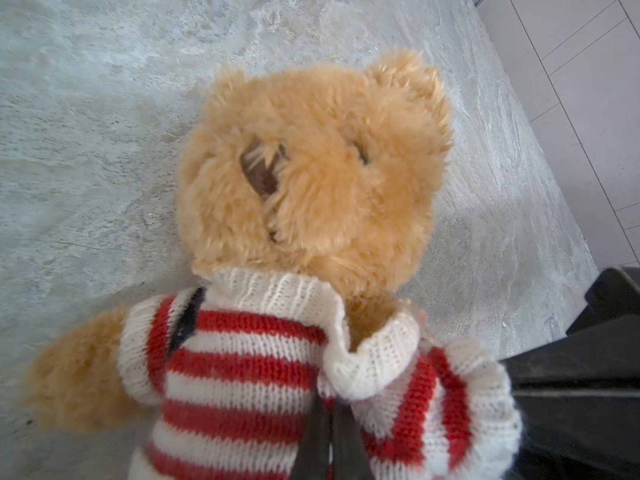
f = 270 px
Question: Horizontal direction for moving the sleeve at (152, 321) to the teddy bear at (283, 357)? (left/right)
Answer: Right.

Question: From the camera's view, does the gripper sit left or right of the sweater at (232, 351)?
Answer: Right.

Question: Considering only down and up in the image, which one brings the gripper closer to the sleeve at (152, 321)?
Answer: Up.

